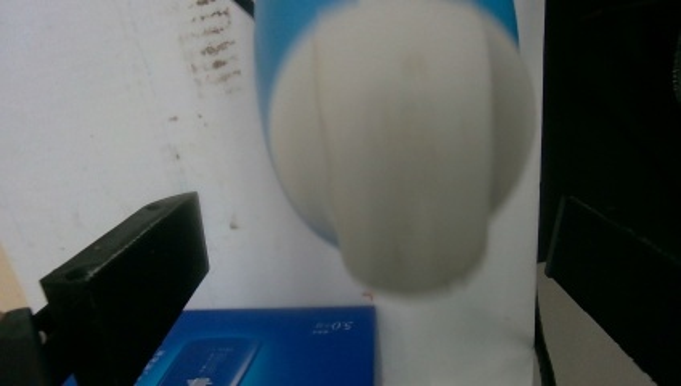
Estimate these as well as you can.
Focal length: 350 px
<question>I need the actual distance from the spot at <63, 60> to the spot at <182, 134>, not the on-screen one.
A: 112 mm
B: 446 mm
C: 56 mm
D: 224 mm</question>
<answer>A</answer>
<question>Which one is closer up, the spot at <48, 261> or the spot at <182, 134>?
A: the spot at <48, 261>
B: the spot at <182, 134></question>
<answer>B</answer>
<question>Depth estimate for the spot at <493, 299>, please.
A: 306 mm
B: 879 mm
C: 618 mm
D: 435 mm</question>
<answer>A</answer>
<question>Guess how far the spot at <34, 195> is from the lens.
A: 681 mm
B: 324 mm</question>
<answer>B</answer>
